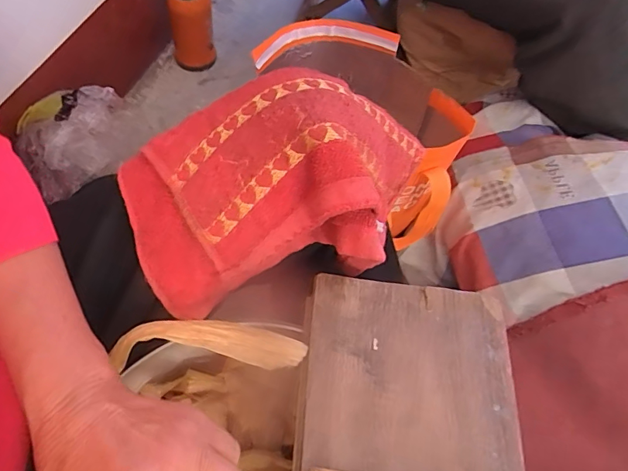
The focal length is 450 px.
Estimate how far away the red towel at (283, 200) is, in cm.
35.2
